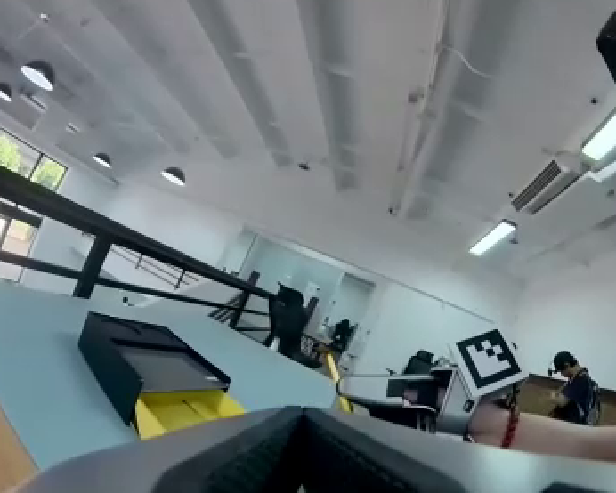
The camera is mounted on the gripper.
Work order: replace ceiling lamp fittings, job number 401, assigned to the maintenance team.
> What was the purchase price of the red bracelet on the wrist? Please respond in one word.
Unknown
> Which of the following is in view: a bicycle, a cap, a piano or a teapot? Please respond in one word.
Cap
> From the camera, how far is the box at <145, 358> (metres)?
Looks like 0.41 meters.
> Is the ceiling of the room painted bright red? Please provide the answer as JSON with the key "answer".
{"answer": "no"}
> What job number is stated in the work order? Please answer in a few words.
Job number 401
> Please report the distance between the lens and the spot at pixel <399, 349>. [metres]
Maybe 4.51 meters.
